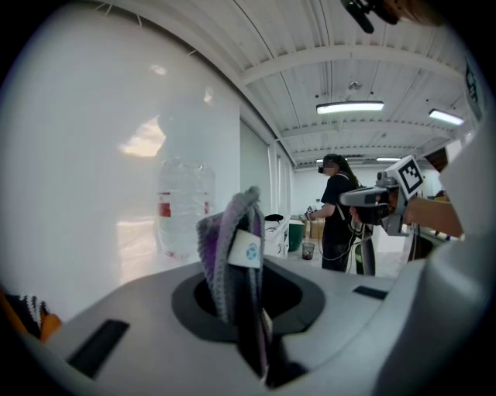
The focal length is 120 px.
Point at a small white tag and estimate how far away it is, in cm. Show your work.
Position in the image: (248, 250)
Edges: (243, 266), (251, 233)
Size in the image = sqrt((251 - 243)^2 + (266 - 233)^2) = 34 px
Real size: about 2.2 cm
Distance = focal length * real size / size in the image = 120 * 2.2 / 34 = 7.8 cm
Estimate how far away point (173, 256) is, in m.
0.417
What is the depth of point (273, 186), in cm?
272.3
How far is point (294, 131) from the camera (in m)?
2.465
